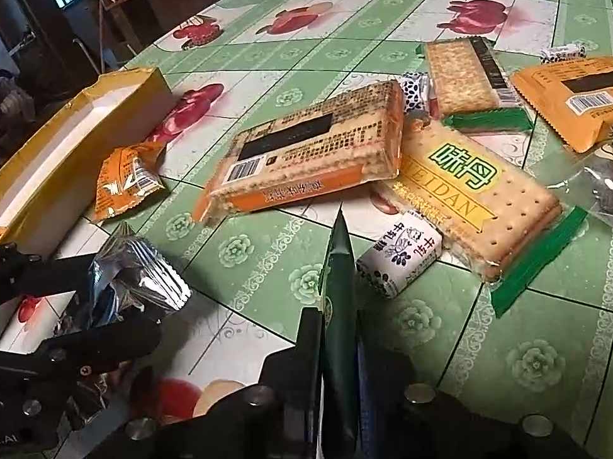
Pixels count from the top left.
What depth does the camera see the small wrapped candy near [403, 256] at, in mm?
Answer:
152 mm
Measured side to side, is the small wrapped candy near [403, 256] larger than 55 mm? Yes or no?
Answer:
no
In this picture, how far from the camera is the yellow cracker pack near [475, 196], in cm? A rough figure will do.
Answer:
15 cm
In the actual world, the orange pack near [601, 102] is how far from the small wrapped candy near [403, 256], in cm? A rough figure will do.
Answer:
14 cm
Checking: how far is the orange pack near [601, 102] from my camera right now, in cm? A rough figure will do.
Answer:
17 cm
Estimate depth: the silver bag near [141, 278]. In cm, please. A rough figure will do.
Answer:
15 cm
